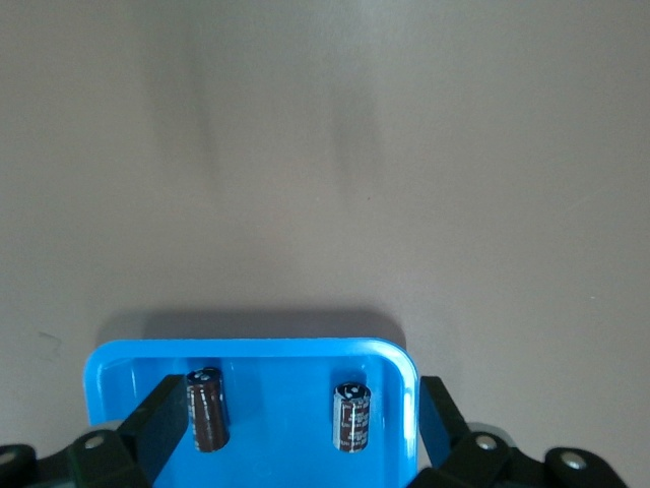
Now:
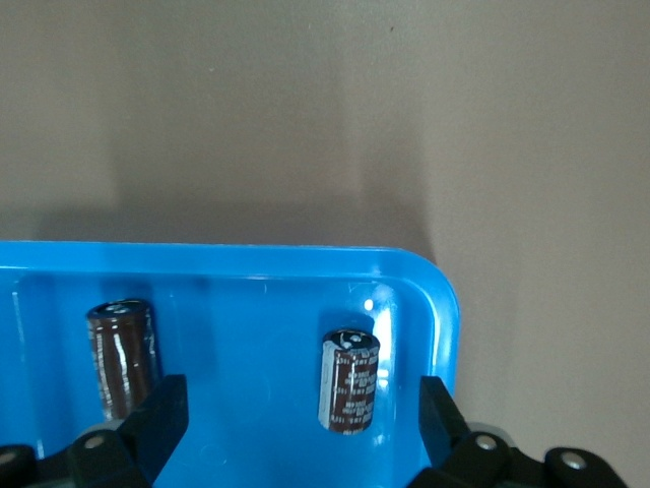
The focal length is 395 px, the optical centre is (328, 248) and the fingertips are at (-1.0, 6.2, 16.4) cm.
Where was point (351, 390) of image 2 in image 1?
[353, 425]
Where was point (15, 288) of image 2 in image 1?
[131, 367]
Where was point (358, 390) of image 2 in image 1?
[357, 425]
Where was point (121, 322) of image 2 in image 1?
[206, 387]
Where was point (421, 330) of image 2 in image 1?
[396, 387]
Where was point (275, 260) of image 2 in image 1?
[302, 348]
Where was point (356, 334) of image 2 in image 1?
[355, 387]
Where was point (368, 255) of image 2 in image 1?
[359, 342]
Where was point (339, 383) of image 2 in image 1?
[344, 420]
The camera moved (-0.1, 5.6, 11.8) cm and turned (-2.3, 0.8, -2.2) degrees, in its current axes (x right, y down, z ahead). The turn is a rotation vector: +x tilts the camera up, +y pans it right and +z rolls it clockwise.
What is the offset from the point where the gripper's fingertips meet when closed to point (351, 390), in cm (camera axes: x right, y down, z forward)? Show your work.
Same point in image 1: (353, 425)
Lens distortion: small
Without the rotation = (353, 425) rotated by (2.3, -0.8, 2.2) degrees = (341, 407)
Shift in y = 407 − 390 = 17 px
Pixels from centre = 407 − 248 = 159 px
Depth = (focal length × move down − pixels from centre × move ahead) ÷ shift = (395 × 5.6 − 159 × 11.8) ÷ 17 = (2212 − 1876.2) ÷ 17 = 335.8 ÷ 17 = 19.8 cm
Right of the camera = (x − centre x) × depth ÷ focal length = (351 − 328) × 19.8 ÷ 395 = 1.2 cm
Down from the camera = (y − centre y) × depth ÷ focal length = (390 − 248) × 19.8 ÷ 395 = 7.1 cm
Offset = (right, down, depth) − fingertips = (1.2, 7.1, 19.8) − (-1.0, 6.2, 16.4) = (2.2, 0.9, 3.4) cm
Would the fingertips close on that exact spot? no
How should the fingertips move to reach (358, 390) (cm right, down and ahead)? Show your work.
Same point in image 1: (357, 425)
Lens distortion: small
Without the rotation = (357, 425) rotated by (2.3, -0.8, 2.2) degrees = (345, 407)
Shift in y = 407 − 390 = 17 px
Pixels from centre = 407 − 248 = 159 px
Depth = (focal length × move down − pixels from centre × move ahead) ÷ shift = (395 × 5.6 − 159 × 11.8) ÷ 17 = (2212 − 1876.2) ÷ 17 = 335.8 ÷ 17 = 19.8 cm
Right of the camera = (x − centre x) × depth ÷ focal length = (358 − 328) × 19.8 ÷ 395 = 1.5 cm
Down from the camera = (y − centre y) × depth ÷ focal length = (390 − 248) × 19.8 ÷ 395 = 7.1 cm
Offset = (right, down, depth) − fingertips = (1.5, 7.1, 19.8) − (-1.0, 6.2, 16.4) = (2.5, 0.9, 3.4) cm
Would the fingertips close on that exact spot? no
